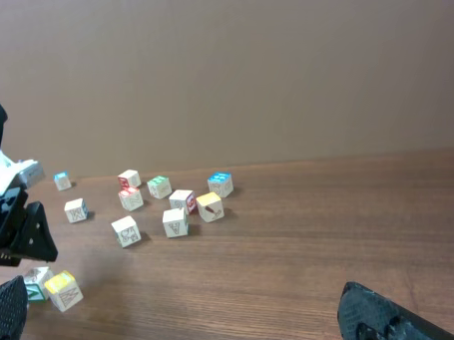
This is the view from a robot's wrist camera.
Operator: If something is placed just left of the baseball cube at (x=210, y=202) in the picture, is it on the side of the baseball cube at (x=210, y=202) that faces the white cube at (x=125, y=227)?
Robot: yes
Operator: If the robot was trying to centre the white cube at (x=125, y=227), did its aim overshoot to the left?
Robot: no
